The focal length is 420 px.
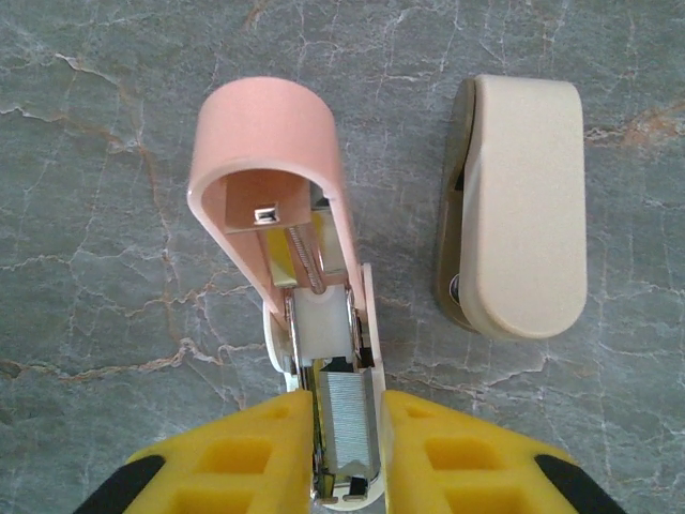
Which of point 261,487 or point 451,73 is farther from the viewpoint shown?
point 451,73

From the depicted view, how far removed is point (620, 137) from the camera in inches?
4.76

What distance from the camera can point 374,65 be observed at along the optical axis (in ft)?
0.418

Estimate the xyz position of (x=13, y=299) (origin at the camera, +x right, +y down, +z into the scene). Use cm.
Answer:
(-10.6, 1.5, 13.2)

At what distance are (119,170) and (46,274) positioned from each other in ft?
0.132

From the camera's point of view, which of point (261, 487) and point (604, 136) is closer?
point (261, 487)

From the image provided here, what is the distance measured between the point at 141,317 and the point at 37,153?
0.064m

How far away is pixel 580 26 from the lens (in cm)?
12.3

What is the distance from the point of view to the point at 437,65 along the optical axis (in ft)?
0.413

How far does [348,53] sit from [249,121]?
0.284 ft

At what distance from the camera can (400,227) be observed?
124mm

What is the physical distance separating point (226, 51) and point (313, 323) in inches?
3.56

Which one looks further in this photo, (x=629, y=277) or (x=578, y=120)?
(x=629, y=277)

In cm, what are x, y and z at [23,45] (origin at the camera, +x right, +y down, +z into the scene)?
(-10.6, -6.8, 13.6)

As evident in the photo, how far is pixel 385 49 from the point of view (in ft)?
0.418

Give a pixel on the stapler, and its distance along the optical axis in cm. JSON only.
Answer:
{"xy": [267, 140], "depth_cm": 5.4}

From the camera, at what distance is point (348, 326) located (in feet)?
0.338

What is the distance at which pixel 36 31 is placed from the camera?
136mm
